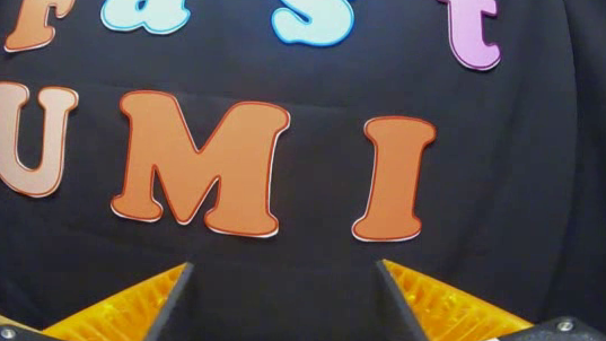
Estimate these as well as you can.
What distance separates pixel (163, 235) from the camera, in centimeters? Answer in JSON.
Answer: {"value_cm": 71.5}
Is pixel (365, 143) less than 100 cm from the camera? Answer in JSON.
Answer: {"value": true}
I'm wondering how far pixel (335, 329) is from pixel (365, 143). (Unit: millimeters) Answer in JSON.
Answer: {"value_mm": 469}
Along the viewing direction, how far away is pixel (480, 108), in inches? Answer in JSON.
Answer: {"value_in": 29.3}
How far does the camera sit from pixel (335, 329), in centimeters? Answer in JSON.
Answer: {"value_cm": 75.2}
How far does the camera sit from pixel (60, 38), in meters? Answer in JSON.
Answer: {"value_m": 0.678}
